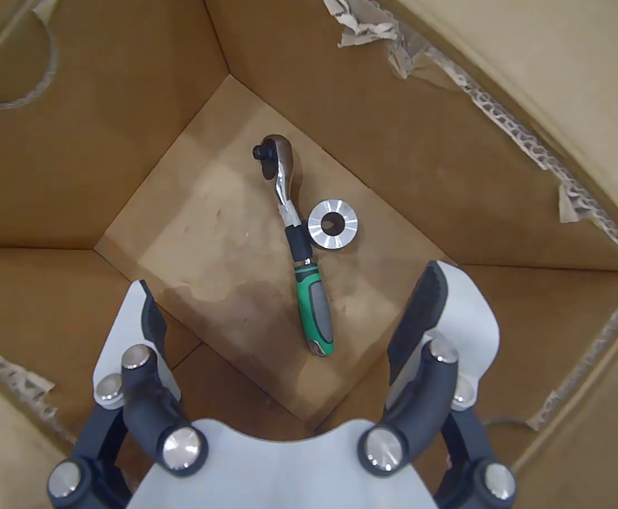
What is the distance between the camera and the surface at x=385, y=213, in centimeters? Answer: 26.4
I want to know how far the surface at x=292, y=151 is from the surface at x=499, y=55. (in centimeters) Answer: 18.1
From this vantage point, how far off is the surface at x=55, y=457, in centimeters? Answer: 10.4
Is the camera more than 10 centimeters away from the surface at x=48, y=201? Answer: yes
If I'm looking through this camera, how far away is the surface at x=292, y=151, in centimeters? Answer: 25.7
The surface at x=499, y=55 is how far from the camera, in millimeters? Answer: 102
